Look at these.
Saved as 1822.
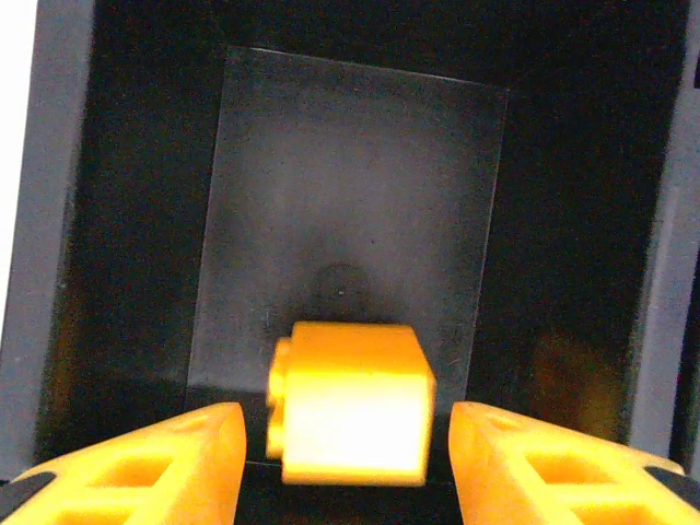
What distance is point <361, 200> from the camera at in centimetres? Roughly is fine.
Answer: 15 centimeters
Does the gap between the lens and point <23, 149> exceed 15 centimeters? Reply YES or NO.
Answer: NO
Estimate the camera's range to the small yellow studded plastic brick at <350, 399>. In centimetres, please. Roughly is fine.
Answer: 10 centimeters
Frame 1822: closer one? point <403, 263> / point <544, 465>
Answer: Point <544, 465>
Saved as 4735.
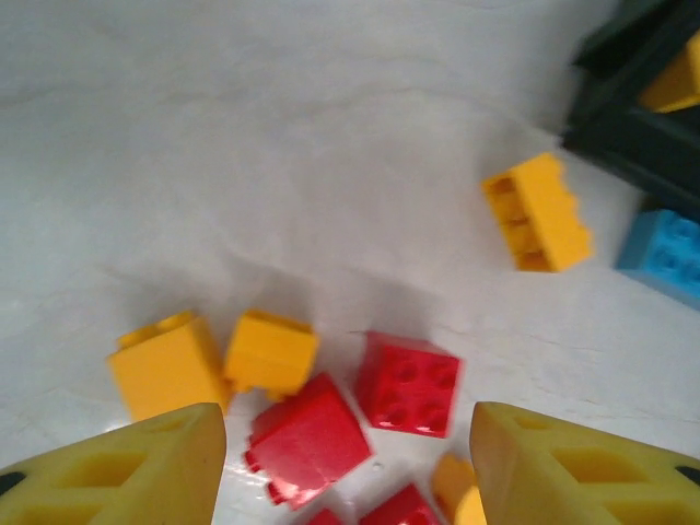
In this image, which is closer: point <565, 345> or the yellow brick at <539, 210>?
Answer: The yellow brick at <539, 210>
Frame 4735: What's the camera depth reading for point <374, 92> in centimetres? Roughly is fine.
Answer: 20 centimeters
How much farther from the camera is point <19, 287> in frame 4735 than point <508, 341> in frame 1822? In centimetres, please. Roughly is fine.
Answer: 5 centimeters
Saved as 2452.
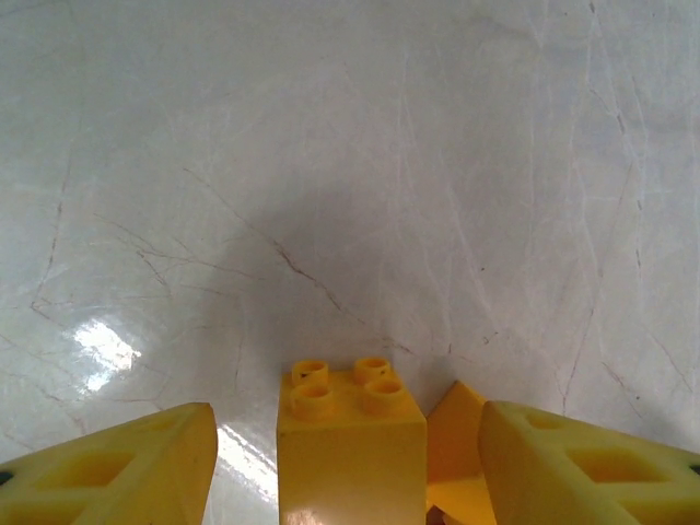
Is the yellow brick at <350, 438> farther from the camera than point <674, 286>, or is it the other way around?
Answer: Point <674, 286>
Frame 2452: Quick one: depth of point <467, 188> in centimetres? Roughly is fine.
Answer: 12 centimeters
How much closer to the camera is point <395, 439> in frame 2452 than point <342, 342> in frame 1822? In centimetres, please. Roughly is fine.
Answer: 3 centimeters
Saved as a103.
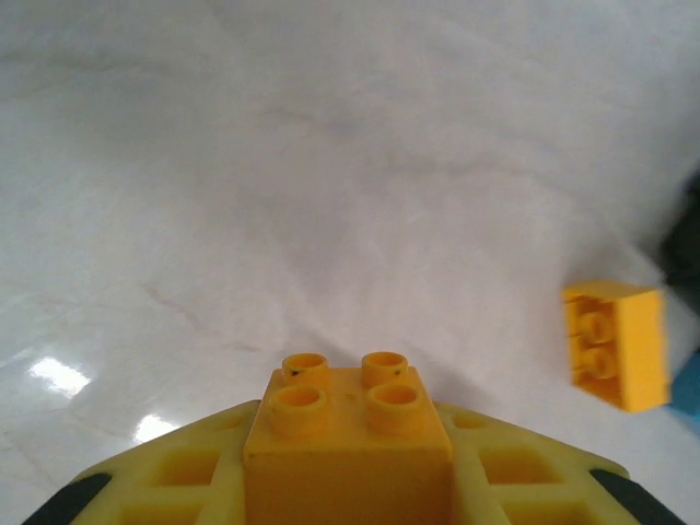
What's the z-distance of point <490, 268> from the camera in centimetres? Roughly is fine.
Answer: 18 centimeters
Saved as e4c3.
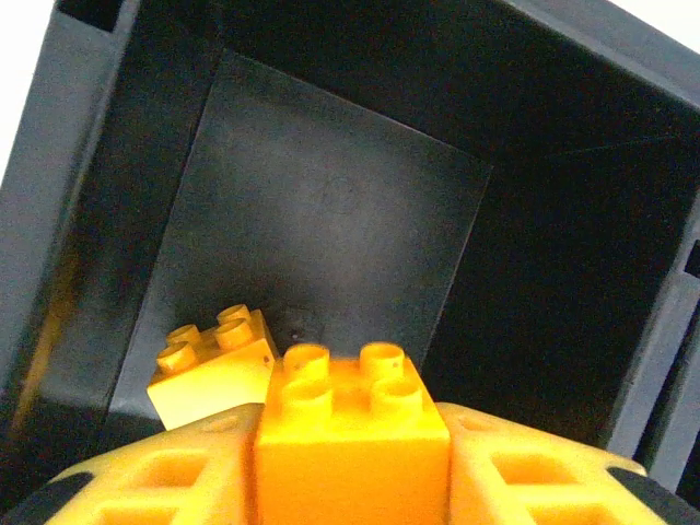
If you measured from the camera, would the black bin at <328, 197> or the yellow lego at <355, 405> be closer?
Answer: The yellow lego
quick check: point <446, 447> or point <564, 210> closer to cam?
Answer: Point <446, 447>
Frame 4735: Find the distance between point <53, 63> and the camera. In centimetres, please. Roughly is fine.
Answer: 18 centimeters
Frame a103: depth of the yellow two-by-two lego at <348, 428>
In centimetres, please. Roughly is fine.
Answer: 6 centimeters
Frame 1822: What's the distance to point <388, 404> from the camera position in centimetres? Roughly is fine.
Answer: 10 centimeters
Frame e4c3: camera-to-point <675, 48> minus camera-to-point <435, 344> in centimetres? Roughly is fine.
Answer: -7 centimeters
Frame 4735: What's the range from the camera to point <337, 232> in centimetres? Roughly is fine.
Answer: 20 centimeters
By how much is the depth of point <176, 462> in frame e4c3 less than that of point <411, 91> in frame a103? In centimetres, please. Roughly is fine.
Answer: 10 centimeters
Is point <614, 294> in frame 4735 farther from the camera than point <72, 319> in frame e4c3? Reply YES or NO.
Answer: YES
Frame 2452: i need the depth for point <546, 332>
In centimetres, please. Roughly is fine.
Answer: 12 centimeters
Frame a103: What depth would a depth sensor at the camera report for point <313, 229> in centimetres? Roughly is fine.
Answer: 17 centimeters
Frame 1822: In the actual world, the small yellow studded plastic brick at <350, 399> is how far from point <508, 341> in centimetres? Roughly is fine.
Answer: 5 centimeters
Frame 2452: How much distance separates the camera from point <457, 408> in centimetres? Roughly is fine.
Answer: 12 centimeters
